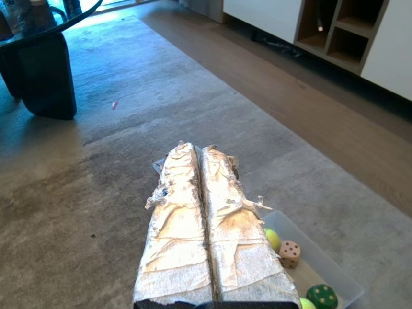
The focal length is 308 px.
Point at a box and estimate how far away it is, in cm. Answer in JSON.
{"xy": [346, 282], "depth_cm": 68.5}
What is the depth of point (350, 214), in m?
0.88
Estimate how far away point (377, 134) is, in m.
1.14
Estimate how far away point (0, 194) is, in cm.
101.1
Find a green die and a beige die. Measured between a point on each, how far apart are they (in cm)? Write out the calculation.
Green die: pixel (322, 298), depth ≈ 66.1 cm
Beige die: pixel (289, 254), depth ≈ 74.3 cm
Gap across the image ≈ 8.6 cm
Depth gap = 74.3 - 66.1 = 8.2 cm
Distance = sqrt(gap across the image^2 + depth gap^2) = sqrt(8.6^2 + 8.2^2) = 11.9 cm
